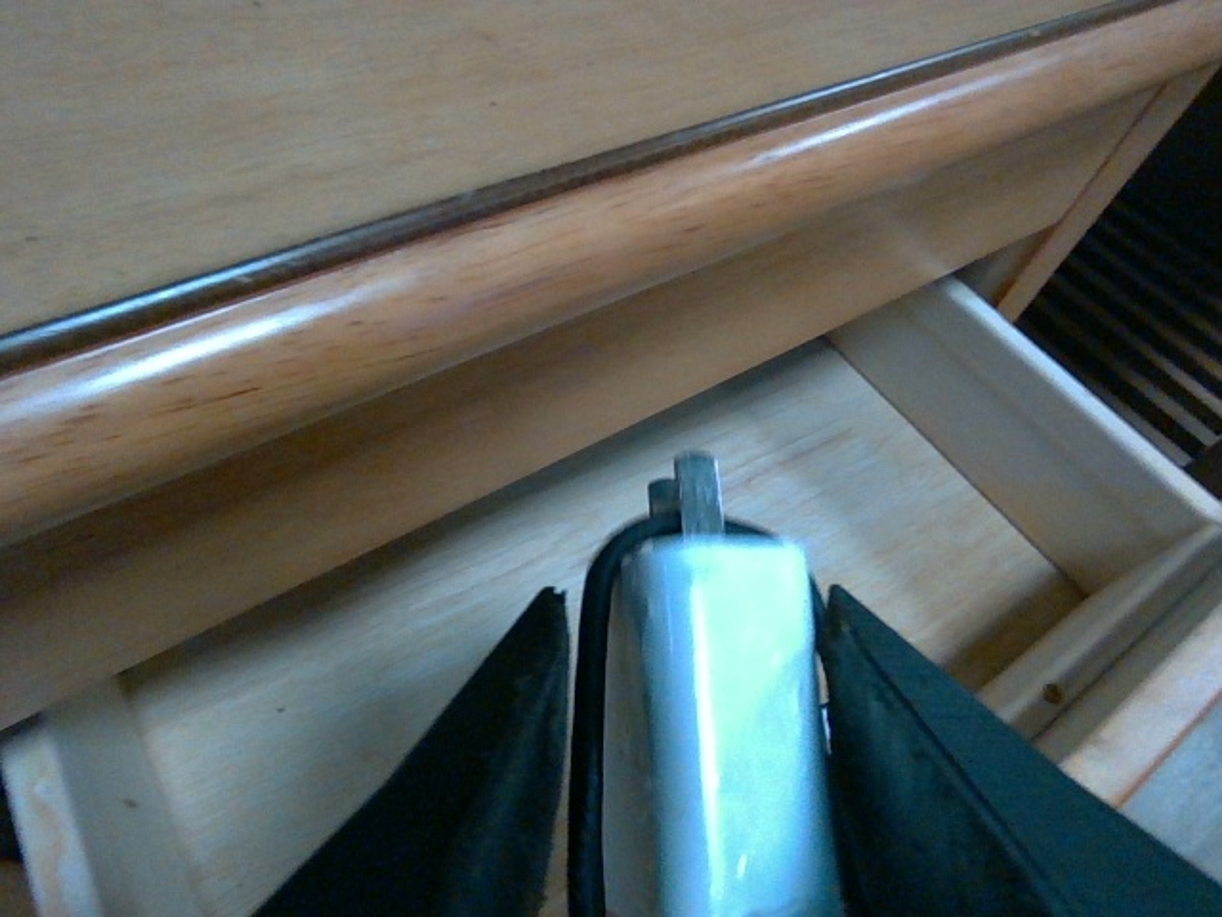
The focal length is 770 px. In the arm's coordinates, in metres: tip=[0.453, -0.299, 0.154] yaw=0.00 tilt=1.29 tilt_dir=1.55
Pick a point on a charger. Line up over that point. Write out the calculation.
Charger: pixel (716, 747)
Going straight down, the gripper lands at: (677, 630)
Gap right in the image ≈ 0.001 m
Gap up in the image ≈ -0.020 m
Image right, in the arm's axes = (cos(yaw), sin(yaw)) = (cos(0.00), sin(0.00)) = (1.000, 0.000)
Image up, in the arm's axes = (-sin(yaw), cos(yaw)) = (0.000, 1.000)
Move = gap right × image right + gap up × image up = 0.001 × (1.000, 0.000) + (-0.020) × (0.000, 1.000) = (0.001, -0.020) m
New position = tip + move = (0.453, -0.299) + (0.001, -0.020) = (0.454, -0.319) m
Distance to move = √(0.001² + (-0.020)²) = 0.02002 m
Lined up already (within 0.02 m)? 0.02002 ≥ 0.02, so no
